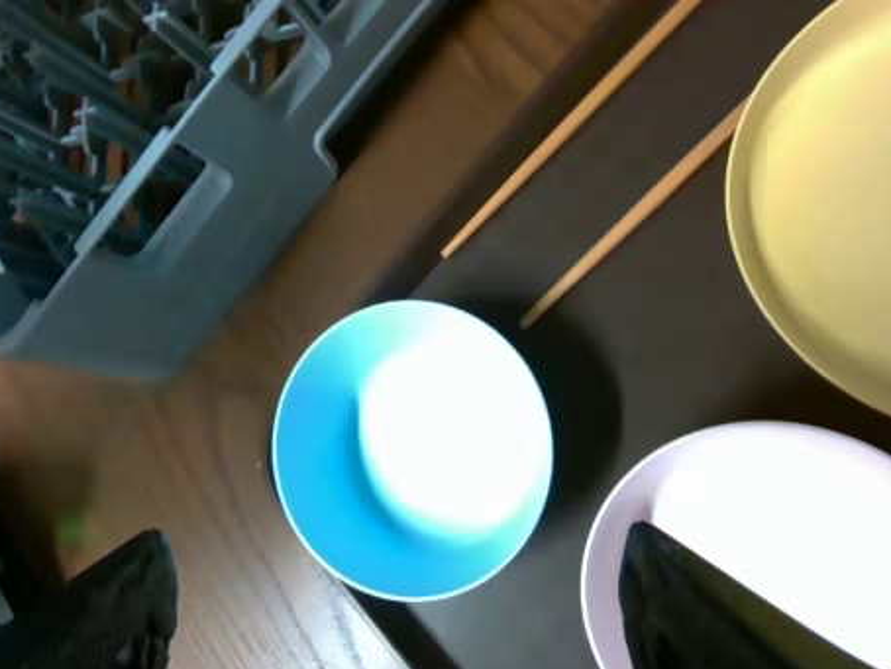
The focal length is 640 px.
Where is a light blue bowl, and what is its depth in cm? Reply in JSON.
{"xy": [411, 428], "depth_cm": 30.1}
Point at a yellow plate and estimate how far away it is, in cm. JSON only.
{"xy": [872, 175], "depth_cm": 24.4}
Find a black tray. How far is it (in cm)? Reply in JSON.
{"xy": [658, 356], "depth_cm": 26.7}
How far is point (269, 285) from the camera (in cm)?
34.9
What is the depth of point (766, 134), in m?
0.255
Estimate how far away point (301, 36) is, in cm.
28.0
